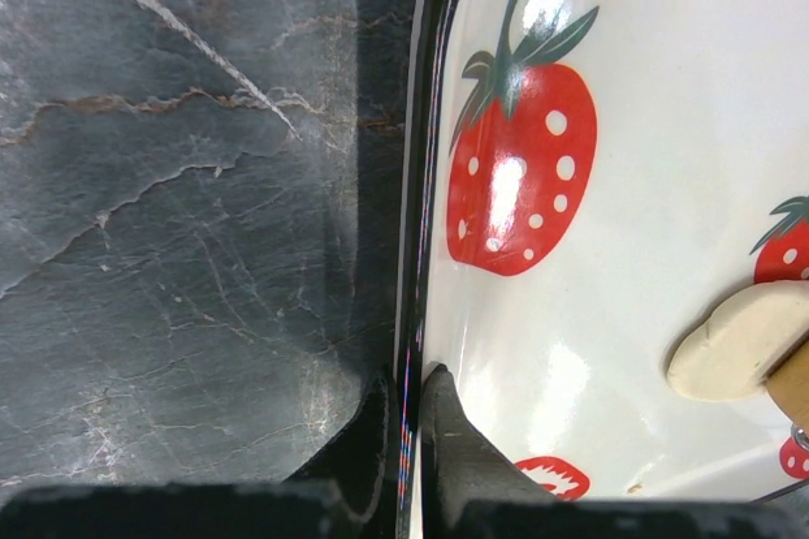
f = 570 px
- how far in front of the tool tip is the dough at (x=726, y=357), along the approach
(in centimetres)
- 4 cm.
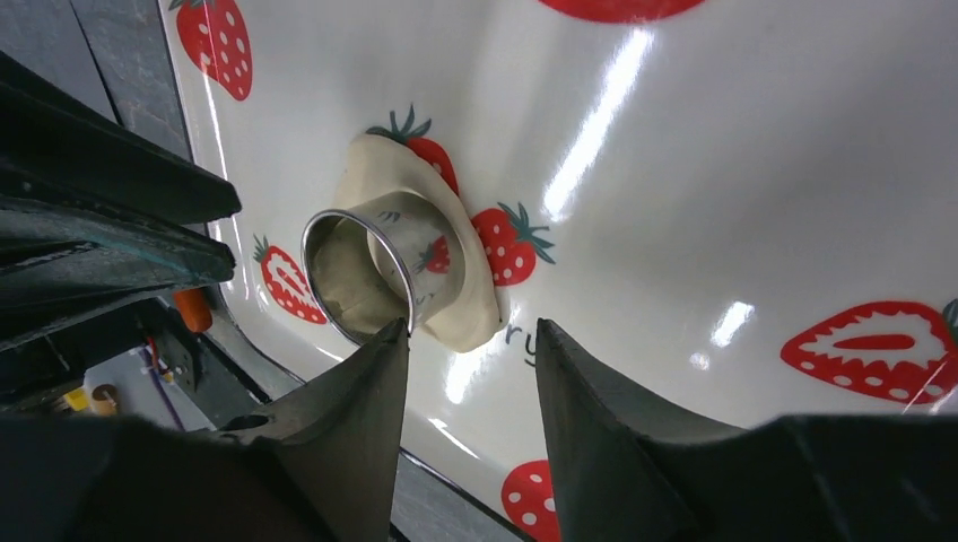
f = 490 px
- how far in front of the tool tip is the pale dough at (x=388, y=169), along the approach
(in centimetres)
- 8 cm.
